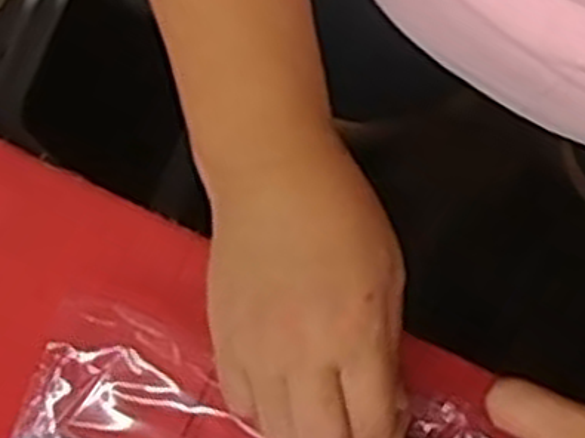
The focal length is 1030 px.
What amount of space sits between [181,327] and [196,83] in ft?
0.404

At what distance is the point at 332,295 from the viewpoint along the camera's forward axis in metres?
0.427

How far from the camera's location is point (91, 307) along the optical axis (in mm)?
494

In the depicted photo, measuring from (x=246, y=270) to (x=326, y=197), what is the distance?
0.048m

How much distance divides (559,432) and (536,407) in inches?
0.58

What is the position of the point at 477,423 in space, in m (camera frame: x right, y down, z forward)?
(0.086, 0.095, 0.473)

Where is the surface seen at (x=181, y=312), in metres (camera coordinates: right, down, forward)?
(-0.053, 0.045, 0.502)

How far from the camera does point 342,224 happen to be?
434 mm

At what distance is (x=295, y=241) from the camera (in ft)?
1.435

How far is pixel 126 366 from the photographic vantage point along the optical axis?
1.646ft

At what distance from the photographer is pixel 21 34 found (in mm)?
845

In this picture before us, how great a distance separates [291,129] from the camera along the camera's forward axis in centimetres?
43.7

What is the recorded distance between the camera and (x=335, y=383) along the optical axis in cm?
42.7

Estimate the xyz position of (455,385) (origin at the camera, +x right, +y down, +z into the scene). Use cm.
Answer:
(7.6, 7.8, 47.7)

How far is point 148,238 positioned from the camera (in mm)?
530
